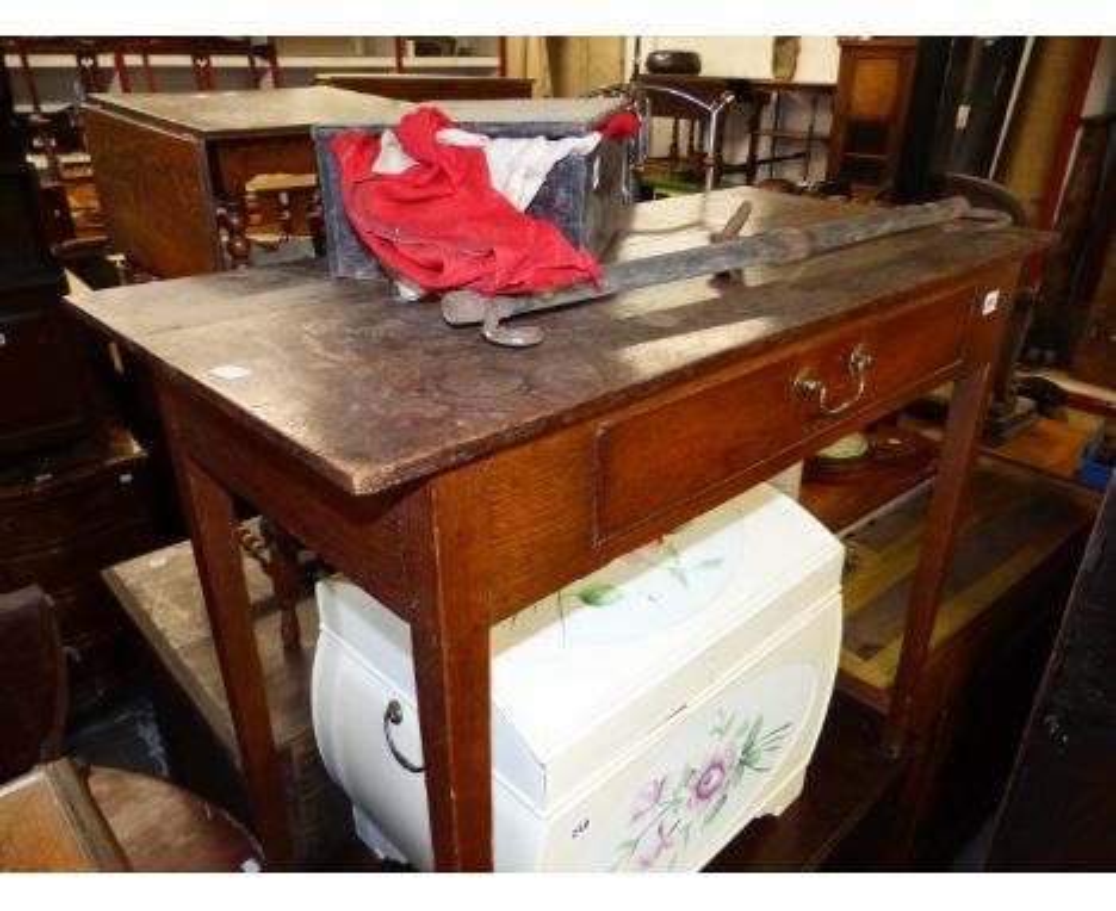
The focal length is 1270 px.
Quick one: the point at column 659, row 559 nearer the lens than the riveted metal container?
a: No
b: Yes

a

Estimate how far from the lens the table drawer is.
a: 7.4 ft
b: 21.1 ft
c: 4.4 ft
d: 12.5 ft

c

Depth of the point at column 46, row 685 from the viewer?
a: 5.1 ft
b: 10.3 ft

a

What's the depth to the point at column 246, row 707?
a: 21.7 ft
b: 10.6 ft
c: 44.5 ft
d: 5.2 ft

d

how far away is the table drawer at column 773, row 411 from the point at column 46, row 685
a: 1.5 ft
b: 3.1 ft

b

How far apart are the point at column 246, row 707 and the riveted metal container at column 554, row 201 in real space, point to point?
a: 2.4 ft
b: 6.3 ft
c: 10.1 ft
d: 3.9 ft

a

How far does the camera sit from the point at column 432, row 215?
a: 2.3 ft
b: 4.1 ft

b

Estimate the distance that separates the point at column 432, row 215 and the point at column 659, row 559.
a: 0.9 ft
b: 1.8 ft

b

